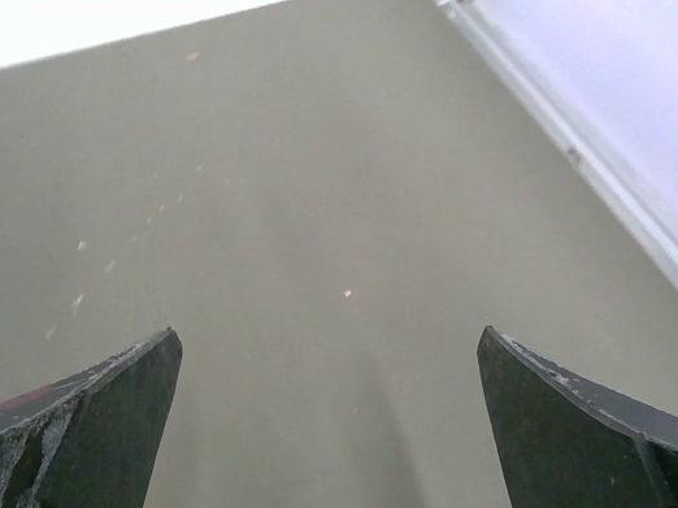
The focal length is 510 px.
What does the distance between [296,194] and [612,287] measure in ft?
0.65

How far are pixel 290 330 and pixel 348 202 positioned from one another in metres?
0.10

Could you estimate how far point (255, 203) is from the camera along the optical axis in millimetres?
335

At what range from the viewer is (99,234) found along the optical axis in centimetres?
32.7

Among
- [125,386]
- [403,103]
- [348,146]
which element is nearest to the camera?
[125,386]

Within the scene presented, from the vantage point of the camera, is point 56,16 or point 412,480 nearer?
point 412,480

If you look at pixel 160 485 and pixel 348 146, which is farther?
pixel 348 146

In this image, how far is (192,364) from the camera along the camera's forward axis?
26.9 centimetres

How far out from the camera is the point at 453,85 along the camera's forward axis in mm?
396

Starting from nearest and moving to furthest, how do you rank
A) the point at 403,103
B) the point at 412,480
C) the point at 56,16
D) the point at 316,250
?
1. the point at 412,480
2. the point at 316,250
3. the point at 403,103
4. the point at 56,16

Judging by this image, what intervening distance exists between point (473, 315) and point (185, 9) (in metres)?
0.39

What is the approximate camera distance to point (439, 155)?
351 millimetres

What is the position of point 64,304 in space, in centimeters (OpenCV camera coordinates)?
(-16.1, 3.0, 29.7)

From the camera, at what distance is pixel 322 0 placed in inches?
18.98

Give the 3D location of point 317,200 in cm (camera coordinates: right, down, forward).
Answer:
(-1.4, -3.4, 33.3)

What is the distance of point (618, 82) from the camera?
35.2 cm

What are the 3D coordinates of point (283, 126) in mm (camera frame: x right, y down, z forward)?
(-41, -93, 378)

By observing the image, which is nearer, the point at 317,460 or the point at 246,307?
the point at 317,460

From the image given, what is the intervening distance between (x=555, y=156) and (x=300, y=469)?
10.19 inches

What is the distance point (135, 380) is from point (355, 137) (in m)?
0.28

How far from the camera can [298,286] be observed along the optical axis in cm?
29.5

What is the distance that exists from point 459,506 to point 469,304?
0.10 m

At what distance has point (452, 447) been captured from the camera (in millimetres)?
236
